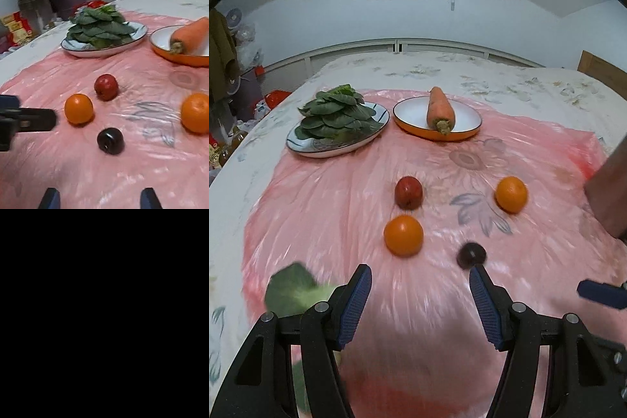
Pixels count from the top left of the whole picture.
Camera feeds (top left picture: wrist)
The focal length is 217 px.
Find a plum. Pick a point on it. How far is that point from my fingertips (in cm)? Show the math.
Where the fingertips would meet: at (101, 196), depth ≈ 12.9 cm
Plum: at (110, 140), depth ≈ 22.2 cm
Forward = object depth - fingertip depth = 22.2 - 12.9 = 9.3 cm
Right of the fingertips ≈ 1.0 cm
Down from the fingertips ≈ -3.2 cm
Straight-line distance = sqrt(forward^2 + right^2 + down^2) = sqrt(9.3^2 + 1.0^2 + (-3.2)^2) = 9.9 cm
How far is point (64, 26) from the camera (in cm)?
64.7
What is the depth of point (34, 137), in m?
0.269
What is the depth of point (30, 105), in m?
0.308
